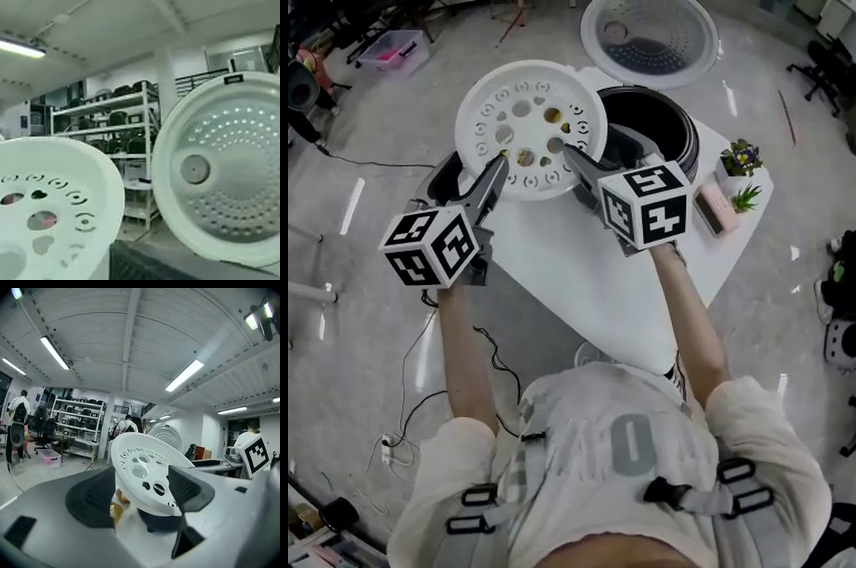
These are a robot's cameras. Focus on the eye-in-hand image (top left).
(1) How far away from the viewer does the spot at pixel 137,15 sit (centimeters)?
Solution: About 261.3 centimeters
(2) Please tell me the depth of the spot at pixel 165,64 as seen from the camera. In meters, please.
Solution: About 3.130 meters
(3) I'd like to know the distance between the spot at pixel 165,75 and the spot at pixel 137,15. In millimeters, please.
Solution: About 950 millimeters
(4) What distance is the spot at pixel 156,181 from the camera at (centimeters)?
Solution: About 34.5 centimeters
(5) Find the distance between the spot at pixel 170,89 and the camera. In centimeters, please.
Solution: About 311.6 centimeters
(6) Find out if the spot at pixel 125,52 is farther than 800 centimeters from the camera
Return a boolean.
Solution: False
